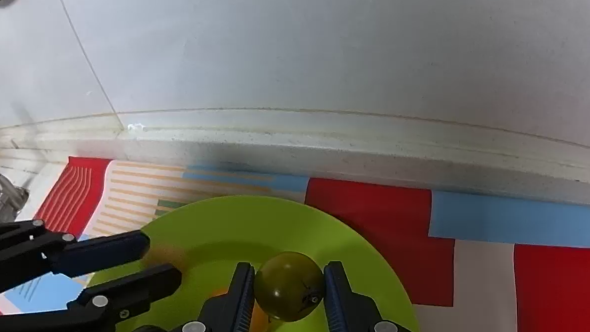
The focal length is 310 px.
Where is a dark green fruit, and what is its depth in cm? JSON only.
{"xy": [289, 287], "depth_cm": 10.2}
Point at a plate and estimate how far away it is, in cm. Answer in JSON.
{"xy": [359, 245], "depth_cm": 17.1}
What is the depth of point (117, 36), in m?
0.182
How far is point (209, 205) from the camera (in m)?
0.208
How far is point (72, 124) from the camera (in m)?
0.280
